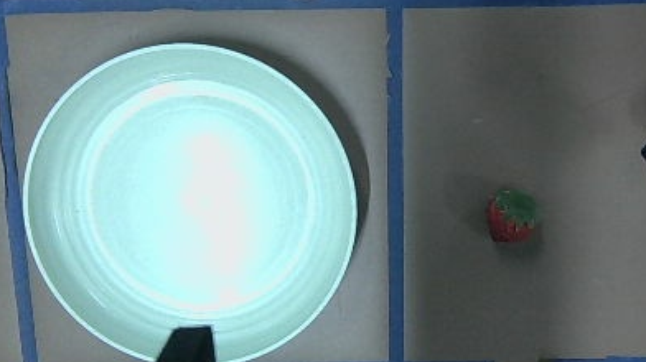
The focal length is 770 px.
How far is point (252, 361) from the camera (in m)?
0.503
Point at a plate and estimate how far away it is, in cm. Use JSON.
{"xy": [188, 196], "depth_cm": 47.4}
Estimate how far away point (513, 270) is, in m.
0.492
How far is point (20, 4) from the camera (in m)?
0.457
